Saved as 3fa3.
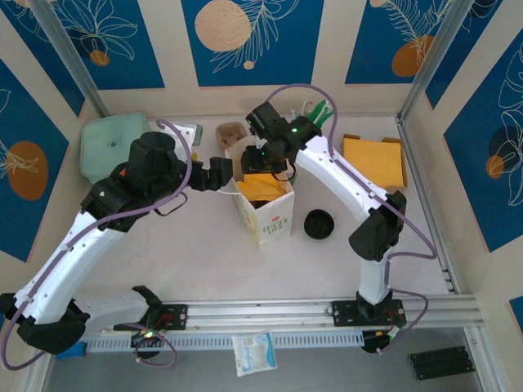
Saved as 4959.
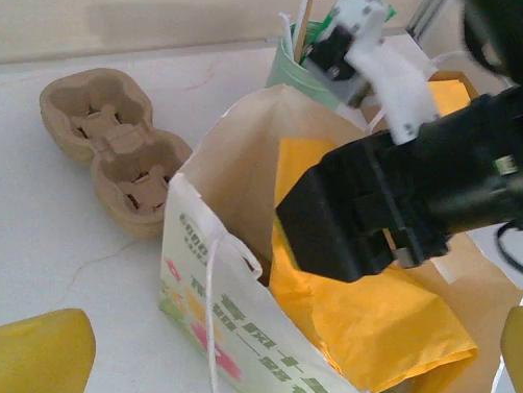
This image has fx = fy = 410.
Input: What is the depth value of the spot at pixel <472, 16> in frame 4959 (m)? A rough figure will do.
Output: ~0.13 meters
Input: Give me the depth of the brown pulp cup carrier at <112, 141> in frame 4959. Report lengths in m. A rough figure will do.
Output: ~0.45 meters
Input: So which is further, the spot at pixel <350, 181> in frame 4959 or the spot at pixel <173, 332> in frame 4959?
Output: The spot at pixel <173, 332> in frame 4959
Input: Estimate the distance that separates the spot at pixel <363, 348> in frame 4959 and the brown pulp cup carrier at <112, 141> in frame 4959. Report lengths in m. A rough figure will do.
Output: ~0.33 meters
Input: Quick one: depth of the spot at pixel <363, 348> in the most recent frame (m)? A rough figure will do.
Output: ~0.24 meters
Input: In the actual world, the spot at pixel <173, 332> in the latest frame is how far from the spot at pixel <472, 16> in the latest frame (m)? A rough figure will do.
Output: ~0.40 meters
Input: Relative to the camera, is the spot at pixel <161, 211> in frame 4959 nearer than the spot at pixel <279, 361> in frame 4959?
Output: No
